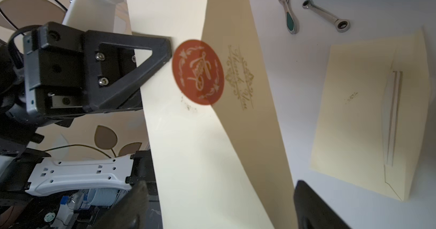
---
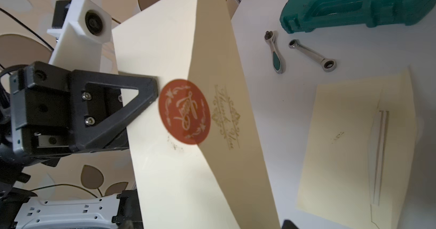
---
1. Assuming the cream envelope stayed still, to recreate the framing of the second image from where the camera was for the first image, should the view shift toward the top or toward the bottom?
toward the top
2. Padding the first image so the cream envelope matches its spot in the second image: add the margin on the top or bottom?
top
